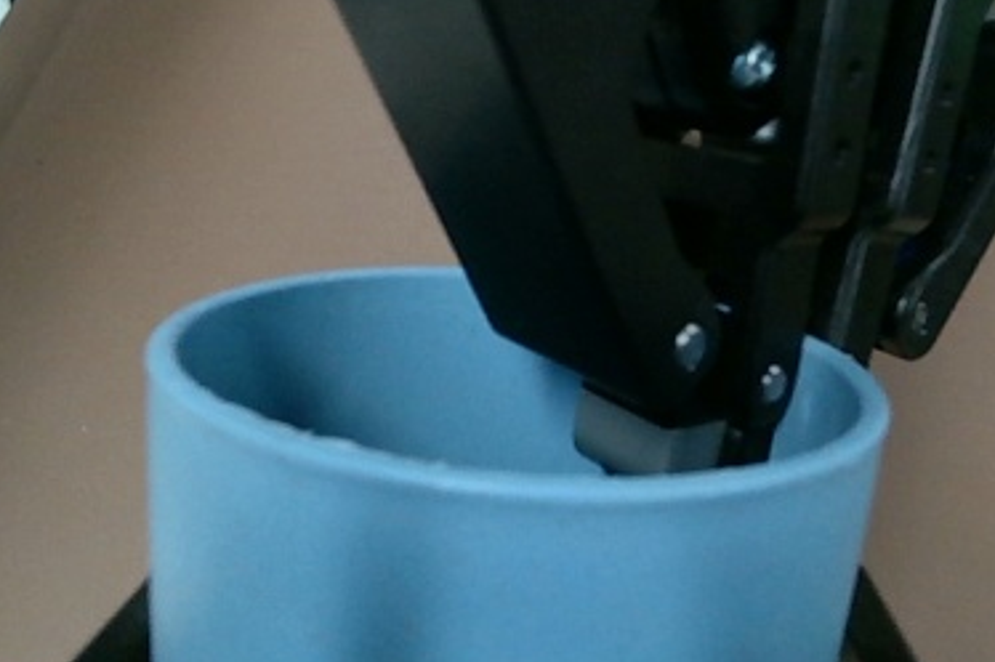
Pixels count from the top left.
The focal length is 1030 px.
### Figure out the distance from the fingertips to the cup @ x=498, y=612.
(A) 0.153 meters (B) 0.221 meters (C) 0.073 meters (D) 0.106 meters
(C)

